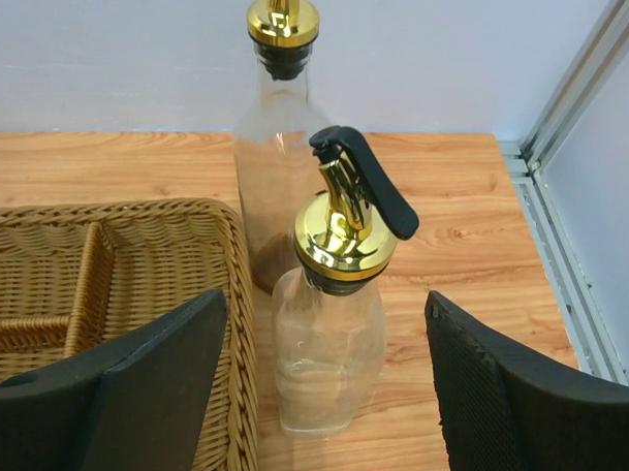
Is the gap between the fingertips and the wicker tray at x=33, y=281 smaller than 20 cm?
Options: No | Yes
No
